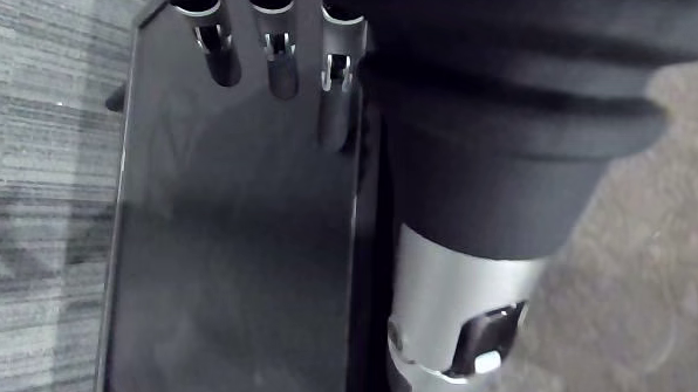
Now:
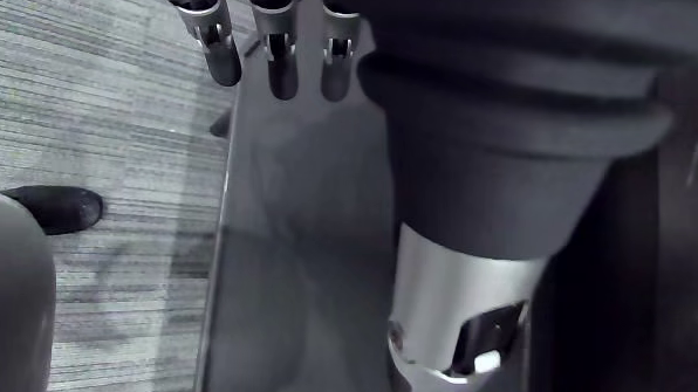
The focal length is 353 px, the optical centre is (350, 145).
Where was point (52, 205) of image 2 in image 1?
out of view
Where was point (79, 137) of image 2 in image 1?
out of view
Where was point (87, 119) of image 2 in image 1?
out of view
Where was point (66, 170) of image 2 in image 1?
out of view
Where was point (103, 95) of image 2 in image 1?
out of view
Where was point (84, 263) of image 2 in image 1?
out of view
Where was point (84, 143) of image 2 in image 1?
out of view
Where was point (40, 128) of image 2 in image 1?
out of view
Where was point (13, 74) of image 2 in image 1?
out of view
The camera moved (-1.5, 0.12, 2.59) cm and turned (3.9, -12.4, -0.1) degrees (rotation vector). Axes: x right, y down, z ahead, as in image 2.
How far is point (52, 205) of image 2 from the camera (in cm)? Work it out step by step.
In image 1: out of view, so can't triangulate
Depth by eye ≈ 50.1 cm
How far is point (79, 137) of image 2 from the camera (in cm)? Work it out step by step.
In image 1: out of view, so can't triangulate
Depth by eye ≈ 53.6 cm
